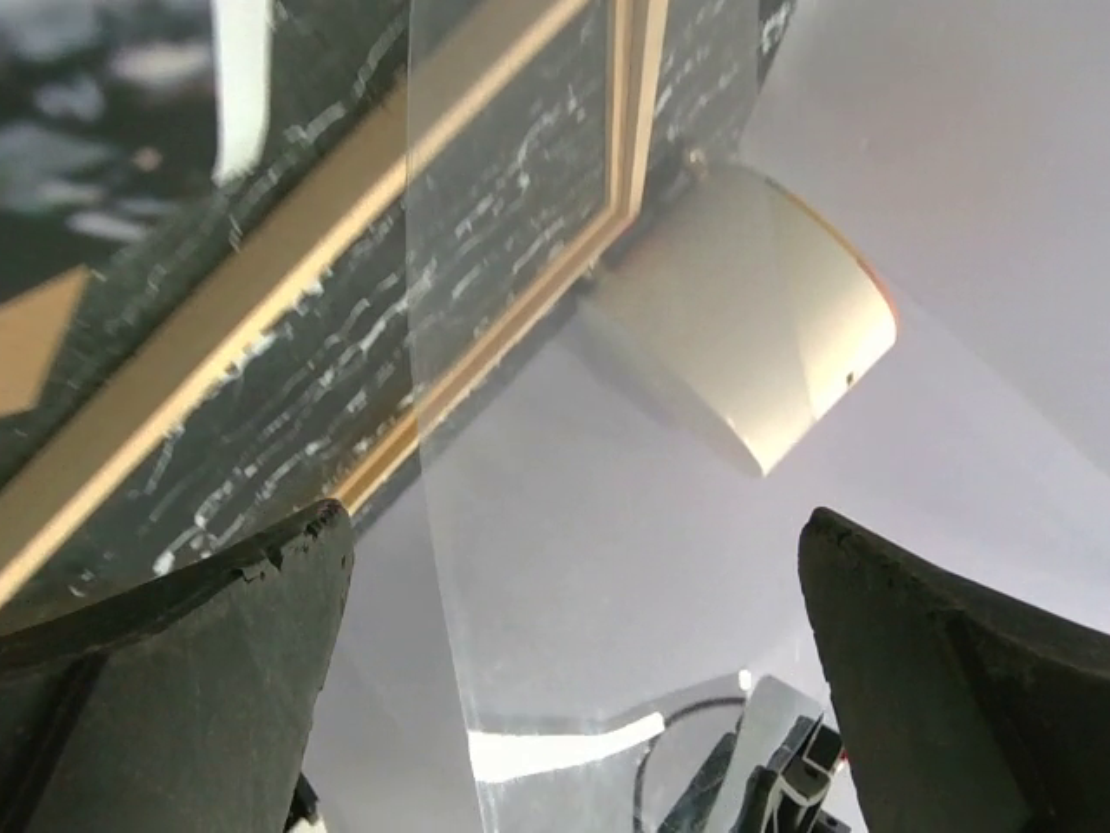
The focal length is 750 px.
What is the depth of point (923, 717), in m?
0.094
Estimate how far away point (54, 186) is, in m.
0.176
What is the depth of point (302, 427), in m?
0.431
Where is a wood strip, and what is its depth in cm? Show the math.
Position in the image: (146, 400)
Edges: (189, 299), (242, 351)
Span in the image = √((242 - 189)² + (351 - 299)²) = 74 px
Real span ≈ 2.5 cm
Depth = focal length × real span / span in the image = 750 × 2.5 / 74 = 25.3 cm
